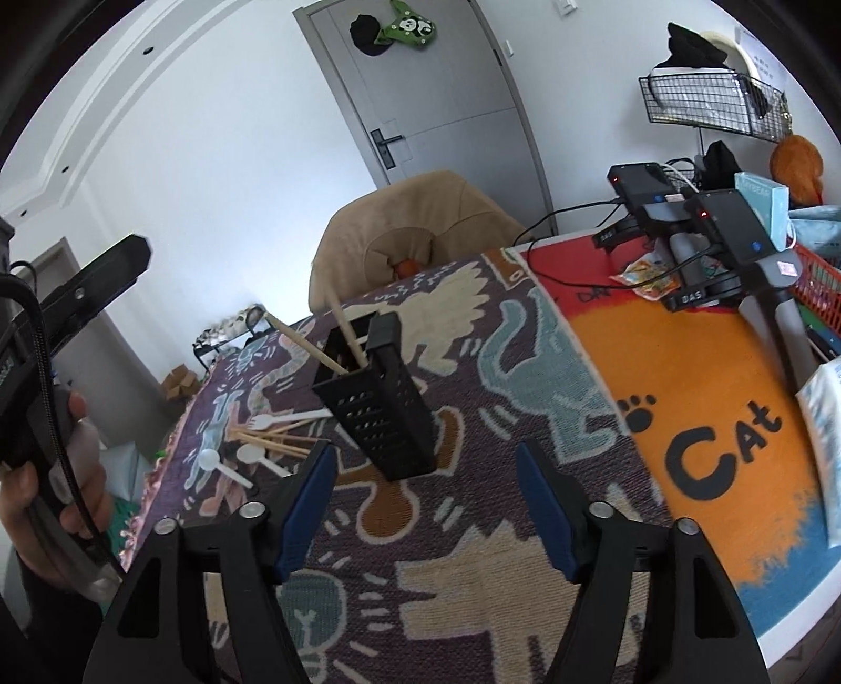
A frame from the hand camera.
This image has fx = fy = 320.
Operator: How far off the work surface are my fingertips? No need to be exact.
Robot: 120mm
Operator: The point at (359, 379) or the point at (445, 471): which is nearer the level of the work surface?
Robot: The point at (445, 471)
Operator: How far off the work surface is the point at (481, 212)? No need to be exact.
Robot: 48mm
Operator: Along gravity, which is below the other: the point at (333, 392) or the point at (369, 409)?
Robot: The point at (369, 409)
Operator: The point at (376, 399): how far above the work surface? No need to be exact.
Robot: 93mm
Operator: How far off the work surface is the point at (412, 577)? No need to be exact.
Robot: 0mm
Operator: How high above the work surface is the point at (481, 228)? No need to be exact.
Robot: 20mm
